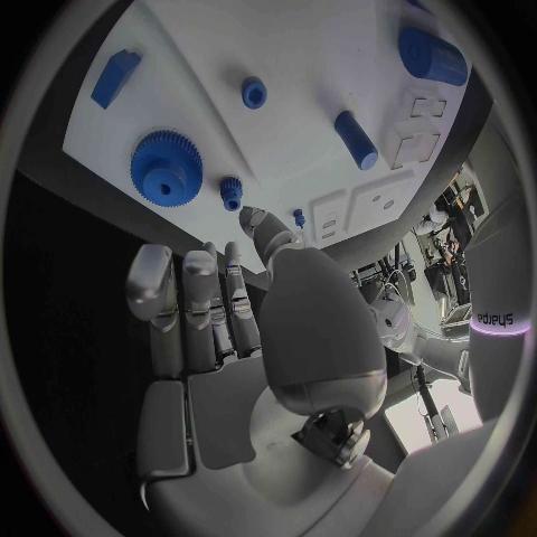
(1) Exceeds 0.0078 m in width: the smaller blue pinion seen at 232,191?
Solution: Yes
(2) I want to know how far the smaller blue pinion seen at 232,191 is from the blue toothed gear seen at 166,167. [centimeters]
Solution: Roughly 5.8 cm.
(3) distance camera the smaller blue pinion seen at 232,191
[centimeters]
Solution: Depth: 12.6 cm.
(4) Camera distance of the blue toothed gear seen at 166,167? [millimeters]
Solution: 84 mm, roughly.
